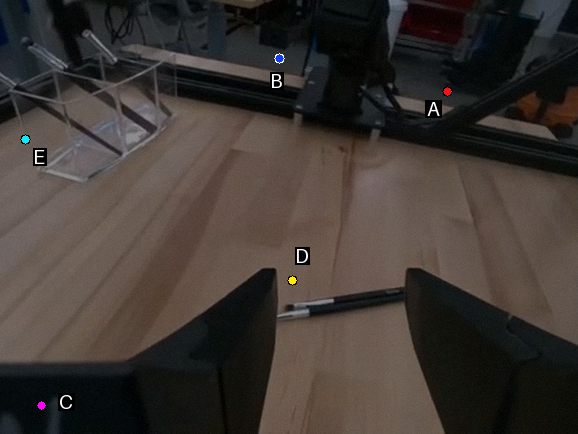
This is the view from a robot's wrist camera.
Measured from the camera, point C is 3.6cm away.
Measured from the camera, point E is 42.7cm away.
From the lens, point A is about 309.3cm away.
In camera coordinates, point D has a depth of 30.9cm.
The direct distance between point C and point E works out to 47.9cm.
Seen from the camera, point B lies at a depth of 212.4cm.
